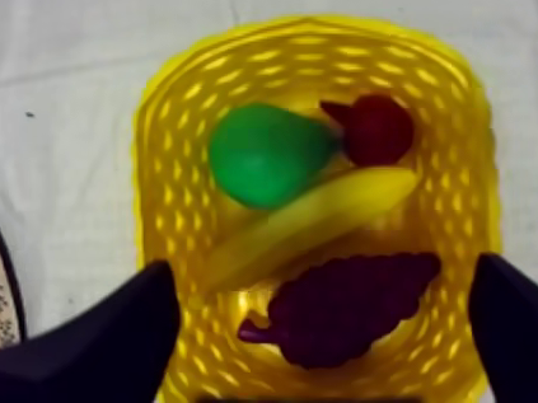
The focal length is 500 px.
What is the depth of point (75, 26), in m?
0.344
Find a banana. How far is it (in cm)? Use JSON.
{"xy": [309, 224], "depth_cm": 29.8}
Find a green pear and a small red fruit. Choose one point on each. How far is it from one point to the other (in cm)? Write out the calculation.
Green pear: at (269, 154), depth: about 27.9 cm
Small red fruit: at (375, 129), depth: about 30.1 cm
Offset in the image plane: about 6.4 cm
Depth offset = 30.1 - 27.9 = 2.2 cm
Total distance = sqrt(offset in the image plane^2 + depth offset^2) = sqrt(6.4^2 + 2.2^2) = 6.8 cm
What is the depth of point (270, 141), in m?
0.279
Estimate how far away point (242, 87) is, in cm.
27.9
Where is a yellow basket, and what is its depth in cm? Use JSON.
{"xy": [309, 32], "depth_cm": 25.0}
